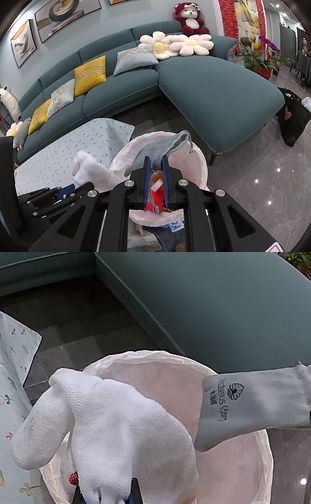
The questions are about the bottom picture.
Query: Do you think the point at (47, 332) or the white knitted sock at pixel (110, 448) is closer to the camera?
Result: white knitted sock at pixel (110, 448)
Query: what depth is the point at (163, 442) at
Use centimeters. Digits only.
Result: 12.0
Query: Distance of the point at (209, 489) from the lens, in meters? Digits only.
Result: 0.379
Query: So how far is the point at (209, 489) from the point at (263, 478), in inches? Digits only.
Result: 5.2
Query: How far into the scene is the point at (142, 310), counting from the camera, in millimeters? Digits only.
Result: 711
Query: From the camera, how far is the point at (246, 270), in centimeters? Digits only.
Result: 74.2
